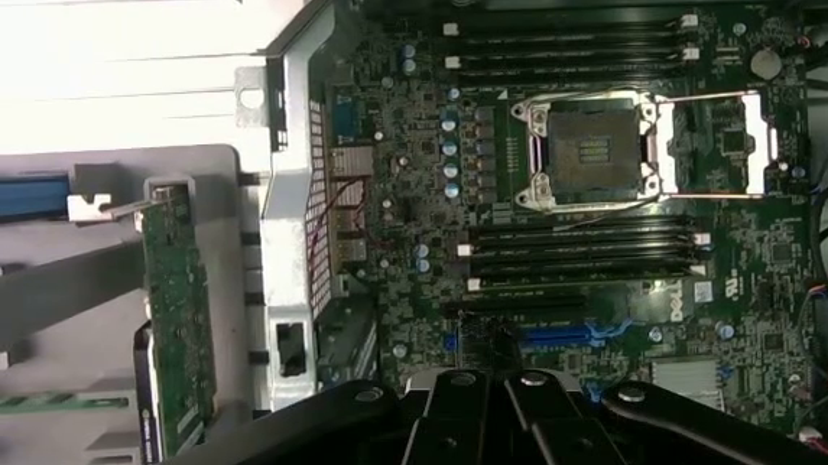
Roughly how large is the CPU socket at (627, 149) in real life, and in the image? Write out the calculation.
Actual span ≈ 14.0 cm
Edge pixels: (528, 155), (775, 141)
Span in the image = sqrt((775 - 528)^2 + (155 - 141)^2) = 247 px
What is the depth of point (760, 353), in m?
0.369
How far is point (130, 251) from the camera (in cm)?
35.8
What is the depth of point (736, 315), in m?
0.368
